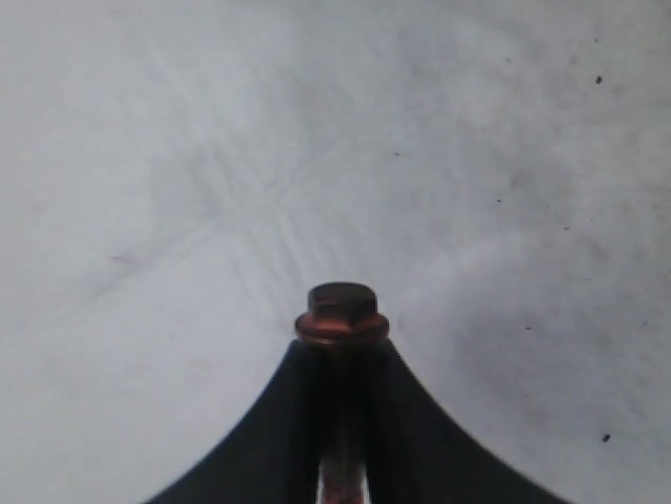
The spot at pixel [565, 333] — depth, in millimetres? 212 millimetres
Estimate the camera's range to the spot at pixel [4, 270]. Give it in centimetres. 23.3 centimetres
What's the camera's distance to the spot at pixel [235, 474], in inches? 2.6 inches
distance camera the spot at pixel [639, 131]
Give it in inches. 8.2 inches
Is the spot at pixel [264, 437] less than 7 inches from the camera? yes
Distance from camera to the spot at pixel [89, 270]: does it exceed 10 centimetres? yes
